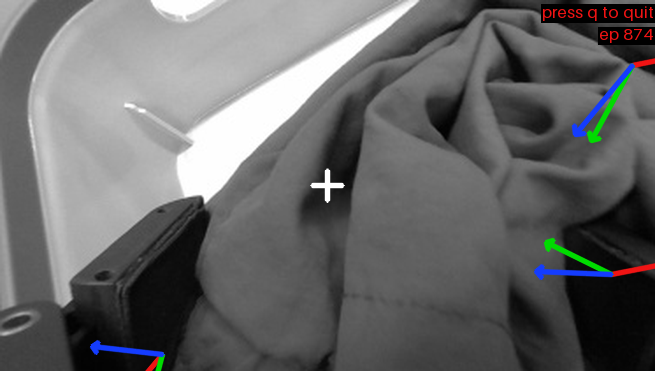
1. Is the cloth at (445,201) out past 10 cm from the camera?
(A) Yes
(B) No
(B) No
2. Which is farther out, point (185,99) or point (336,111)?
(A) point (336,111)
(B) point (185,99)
(B) point (185,99)
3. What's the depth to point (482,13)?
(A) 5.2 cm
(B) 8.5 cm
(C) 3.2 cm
(B) 8.5 cm
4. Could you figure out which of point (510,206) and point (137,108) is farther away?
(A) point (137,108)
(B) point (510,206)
(A) point (137,108)
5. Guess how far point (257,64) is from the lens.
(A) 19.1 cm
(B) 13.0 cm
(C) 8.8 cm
(A) 19.1 cm
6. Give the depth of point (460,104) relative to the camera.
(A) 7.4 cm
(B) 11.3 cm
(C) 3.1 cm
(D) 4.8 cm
(A) 7.4 cm
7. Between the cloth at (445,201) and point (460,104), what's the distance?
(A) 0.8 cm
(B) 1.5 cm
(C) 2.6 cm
(C) 2.6 cm
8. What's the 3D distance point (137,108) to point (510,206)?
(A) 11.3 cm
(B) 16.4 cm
(B) 16.4 cm
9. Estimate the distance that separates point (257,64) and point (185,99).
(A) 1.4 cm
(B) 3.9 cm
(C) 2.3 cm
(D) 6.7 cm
(B) 3.9 cm
